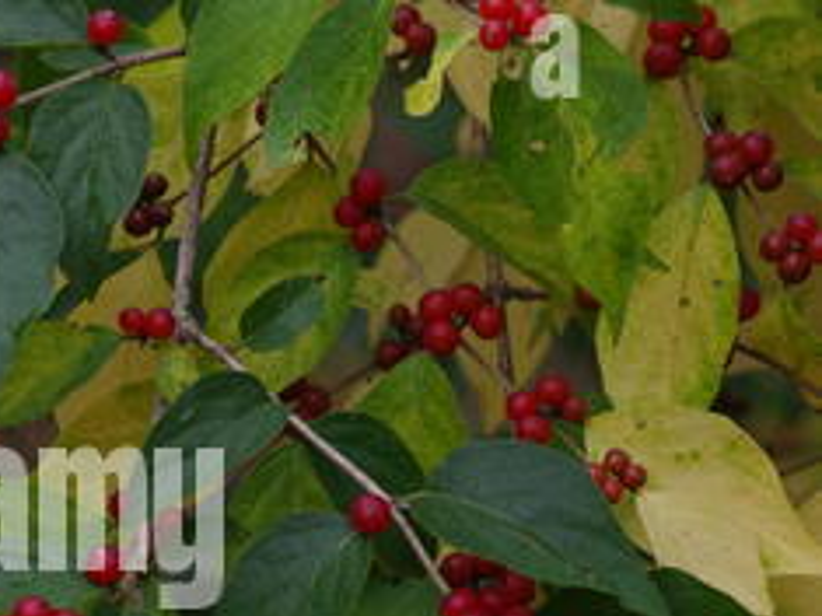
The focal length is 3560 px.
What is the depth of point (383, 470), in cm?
63.8
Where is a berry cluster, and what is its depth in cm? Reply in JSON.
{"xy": [438, 323], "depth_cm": 70.6}
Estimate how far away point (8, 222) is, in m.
0.634
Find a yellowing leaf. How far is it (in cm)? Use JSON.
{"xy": [676, 313], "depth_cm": 68.3}
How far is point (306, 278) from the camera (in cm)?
68.9
